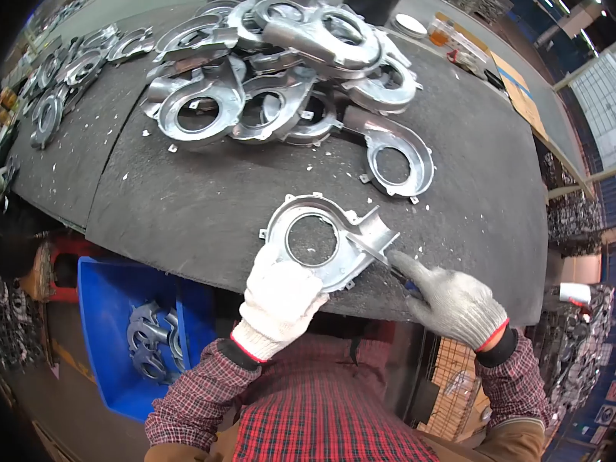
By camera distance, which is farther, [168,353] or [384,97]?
[168,353]

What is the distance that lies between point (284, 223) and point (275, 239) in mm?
31

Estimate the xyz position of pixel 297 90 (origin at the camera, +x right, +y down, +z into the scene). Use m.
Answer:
(-0.021, -0.250, 0.372)

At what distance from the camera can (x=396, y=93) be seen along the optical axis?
350 mm

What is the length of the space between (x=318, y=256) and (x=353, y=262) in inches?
2.30

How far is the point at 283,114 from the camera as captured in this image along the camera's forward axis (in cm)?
36.8

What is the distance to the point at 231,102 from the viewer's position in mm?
369

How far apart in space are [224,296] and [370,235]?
417 mm

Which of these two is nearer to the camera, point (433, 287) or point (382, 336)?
point (433, 287)

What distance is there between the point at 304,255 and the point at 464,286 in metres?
0.243

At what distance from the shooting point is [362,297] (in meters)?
0.379

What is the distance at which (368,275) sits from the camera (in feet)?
1.278

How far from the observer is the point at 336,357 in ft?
1.476

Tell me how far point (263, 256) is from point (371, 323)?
0.368 meters

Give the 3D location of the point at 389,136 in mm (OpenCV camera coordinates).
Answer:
(163, -194, 437)

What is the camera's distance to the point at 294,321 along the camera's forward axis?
300 millimetres

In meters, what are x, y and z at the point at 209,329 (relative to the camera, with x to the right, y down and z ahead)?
(-0.275, 0.272, 0.577)

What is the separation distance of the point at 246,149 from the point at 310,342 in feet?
1.359

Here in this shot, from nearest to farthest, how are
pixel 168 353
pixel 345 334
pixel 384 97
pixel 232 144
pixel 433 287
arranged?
pixel 433 287 < pixel 384 97 < pixel 232 144 < pixel 345 334 < pixel 168 353

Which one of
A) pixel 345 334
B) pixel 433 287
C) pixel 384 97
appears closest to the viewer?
pixel 433 287

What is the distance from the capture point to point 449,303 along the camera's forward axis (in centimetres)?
24.0

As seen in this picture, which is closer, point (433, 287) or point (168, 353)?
point (433, 287)

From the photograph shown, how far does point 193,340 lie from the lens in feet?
1.723
